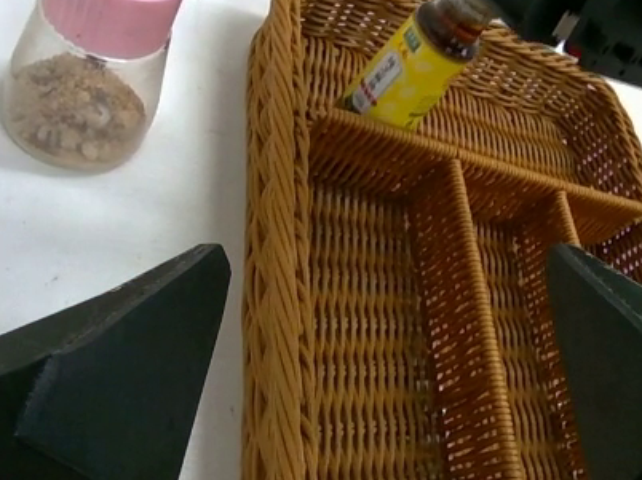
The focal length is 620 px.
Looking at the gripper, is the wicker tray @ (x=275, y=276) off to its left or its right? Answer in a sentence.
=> Compared with the jaws, the wicker tray @ (x=275, y=276) is off to the left.
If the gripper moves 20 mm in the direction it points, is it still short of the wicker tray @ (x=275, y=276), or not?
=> yes
